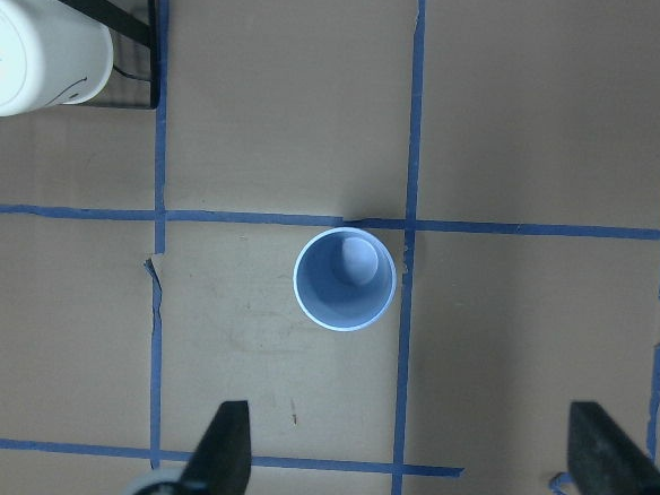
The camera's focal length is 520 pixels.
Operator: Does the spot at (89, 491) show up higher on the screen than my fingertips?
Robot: no
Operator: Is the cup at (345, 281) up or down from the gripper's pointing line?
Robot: down
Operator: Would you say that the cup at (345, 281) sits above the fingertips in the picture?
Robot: yes
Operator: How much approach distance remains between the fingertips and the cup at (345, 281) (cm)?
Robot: 34.0
